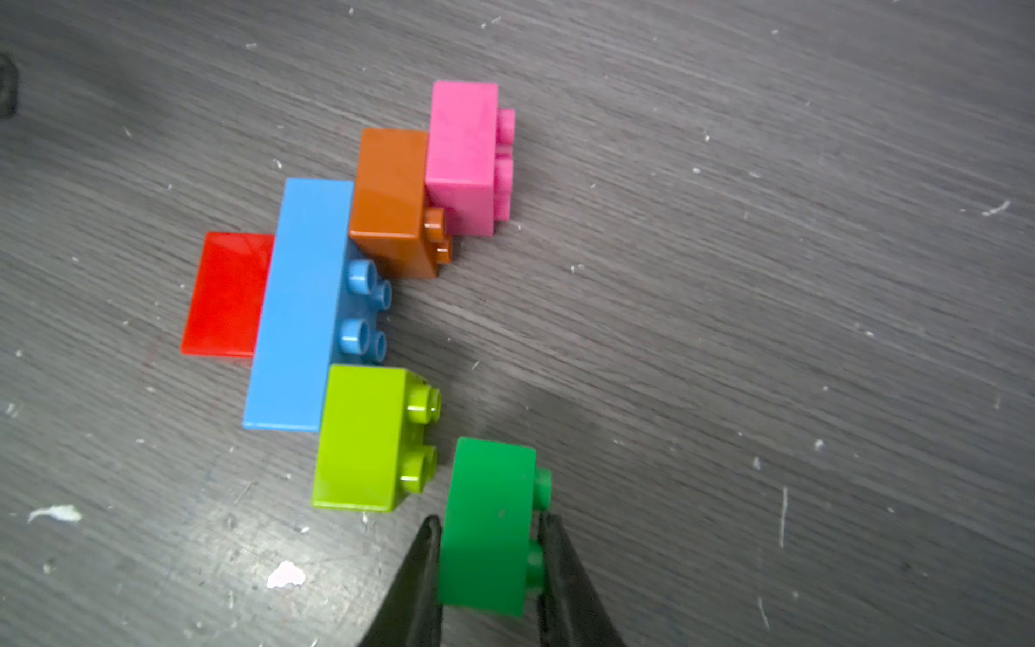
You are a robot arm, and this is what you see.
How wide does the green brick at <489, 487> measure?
1.8 centimetres

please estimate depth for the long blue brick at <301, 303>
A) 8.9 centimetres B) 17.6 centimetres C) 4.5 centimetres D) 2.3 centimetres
A

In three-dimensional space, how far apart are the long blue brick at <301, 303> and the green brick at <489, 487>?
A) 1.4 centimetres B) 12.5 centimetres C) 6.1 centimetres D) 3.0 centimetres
C

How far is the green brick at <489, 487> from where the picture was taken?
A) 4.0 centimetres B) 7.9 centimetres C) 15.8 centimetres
B

